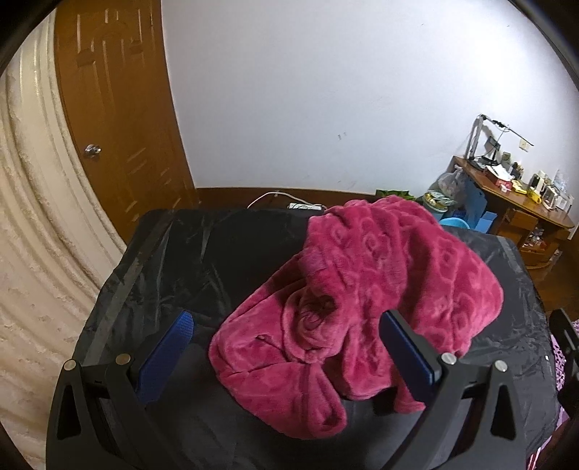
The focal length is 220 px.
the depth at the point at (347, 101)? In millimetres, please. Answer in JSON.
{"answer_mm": 1168}
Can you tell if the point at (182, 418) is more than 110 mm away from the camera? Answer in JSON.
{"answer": true}
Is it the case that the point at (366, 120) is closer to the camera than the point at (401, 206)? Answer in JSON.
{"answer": false}
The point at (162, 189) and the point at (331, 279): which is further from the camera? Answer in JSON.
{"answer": "point at (162, 189)"}
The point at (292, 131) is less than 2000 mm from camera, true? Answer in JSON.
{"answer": true}
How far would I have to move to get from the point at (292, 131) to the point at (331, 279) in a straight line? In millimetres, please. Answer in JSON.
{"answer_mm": 1372}
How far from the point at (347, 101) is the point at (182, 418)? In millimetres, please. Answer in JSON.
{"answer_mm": 1597}
